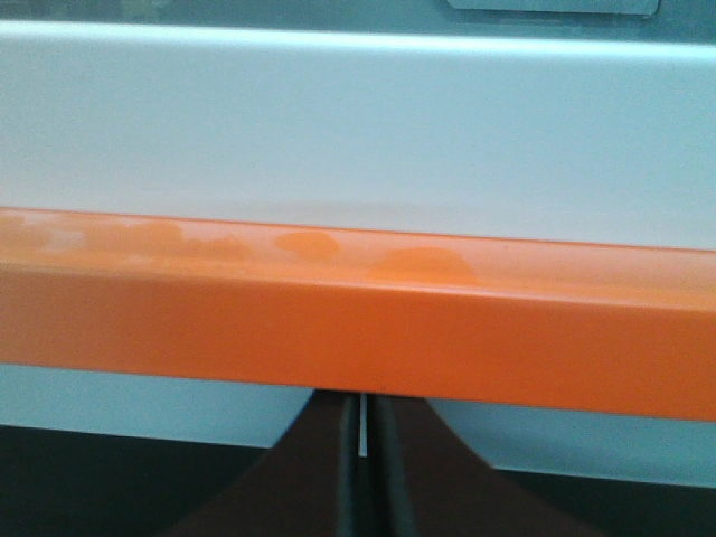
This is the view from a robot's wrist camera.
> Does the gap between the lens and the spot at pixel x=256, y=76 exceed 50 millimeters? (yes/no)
Yes.
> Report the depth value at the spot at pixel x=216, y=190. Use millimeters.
110 millimeters.
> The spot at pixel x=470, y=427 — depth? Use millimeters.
143 millimeters.
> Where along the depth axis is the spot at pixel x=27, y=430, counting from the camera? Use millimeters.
166 millimeters.
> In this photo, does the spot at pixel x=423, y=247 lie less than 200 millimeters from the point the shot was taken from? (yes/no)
Yes.
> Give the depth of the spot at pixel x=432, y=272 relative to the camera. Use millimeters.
92 millimeters.
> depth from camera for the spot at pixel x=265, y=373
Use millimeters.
97 millimeters.
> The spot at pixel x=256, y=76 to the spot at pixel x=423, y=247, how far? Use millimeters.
43 millimeters.
